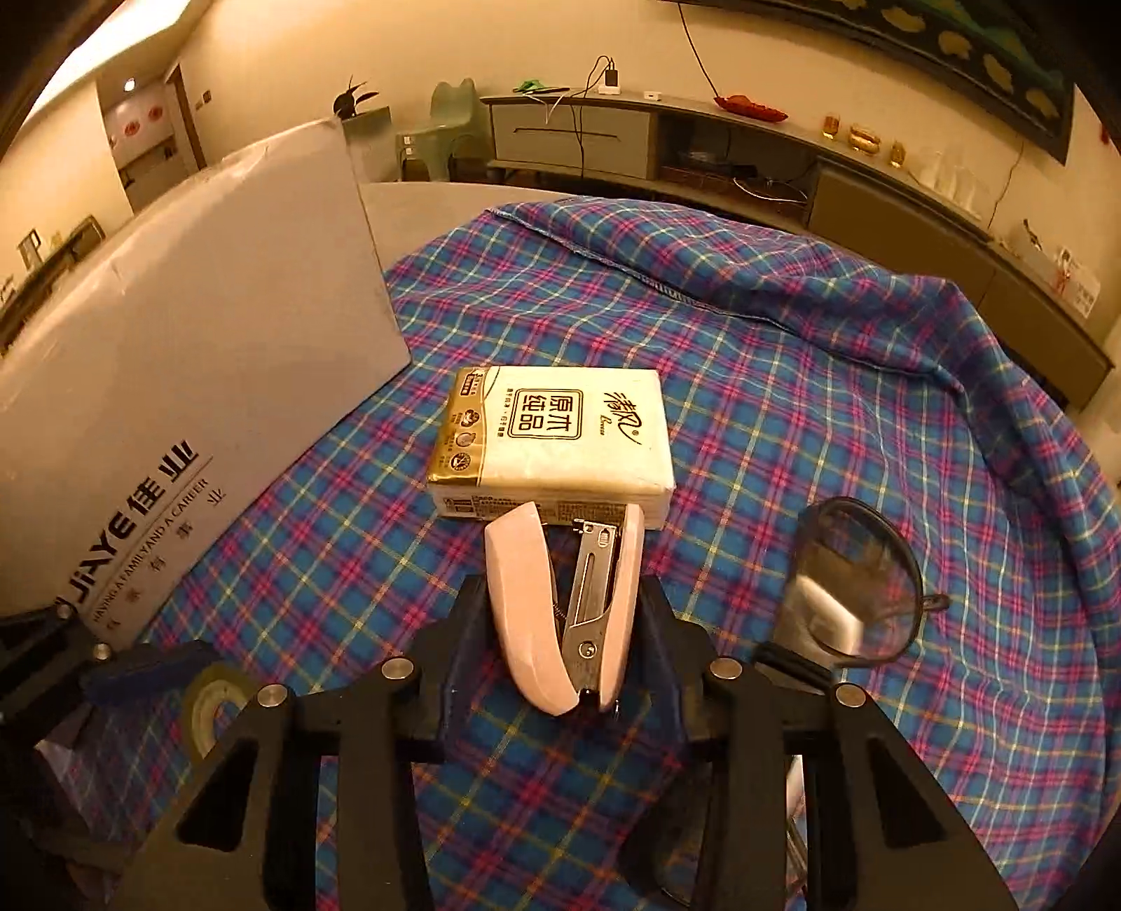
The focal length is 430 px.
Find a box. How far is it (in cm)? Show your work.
Location: (578, 441)
Edge pixels: (438, 438), (669, 450)
Apparent span = √((669 − 438)² + (450 − 438)²) = 231 px
Actual span ≈ 7.1 cm
Depth = focal length × actual span / apparent span = 430 × 7.1 / 231 = 13.2 cm
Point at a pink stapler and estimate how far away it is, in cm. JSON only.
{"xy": [554, 668], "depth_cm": 9.6}
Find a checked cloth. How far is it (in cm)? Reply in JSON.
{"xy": [815, 374], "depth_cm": 17.6}
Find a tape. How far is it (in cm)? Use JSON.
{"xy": [219, 685], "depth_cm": 10.4}
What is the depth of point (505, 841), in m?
0.086
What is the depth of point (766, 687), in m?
0.068
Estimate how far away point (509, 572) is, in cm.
10.6
